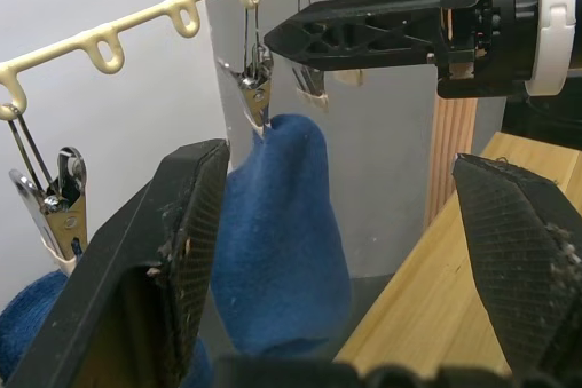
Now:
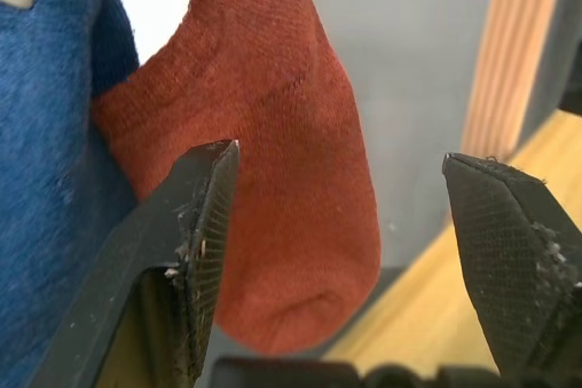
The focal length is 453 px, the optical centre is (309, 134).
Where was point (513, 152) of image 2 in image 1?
hidden
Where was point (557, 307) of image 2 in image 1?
on the gripper
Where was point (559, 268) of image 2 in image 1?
on the gripper
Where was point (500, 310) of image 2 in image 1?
on the gripper
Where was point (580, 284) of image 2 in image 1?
on the gripper
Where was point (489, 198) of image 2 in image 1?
on the gripper
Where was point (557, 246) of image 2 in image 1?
on the gripper
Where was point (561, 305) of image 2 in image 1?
on the gripper
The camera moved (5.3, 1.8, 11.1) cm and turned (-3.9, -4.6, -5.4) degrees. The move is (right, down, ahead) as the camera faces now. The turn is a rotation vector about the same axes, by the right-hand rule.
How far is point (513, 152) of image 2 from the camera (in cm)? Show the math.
In image 1: hidden, so can't triangulate
Estimated depth ≈ 42.5 cm
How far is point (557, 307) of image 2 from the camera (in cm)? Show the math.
In image 1: it moves with the camera, so can't triangulate
Estimated depth ≈ 6.4 cm
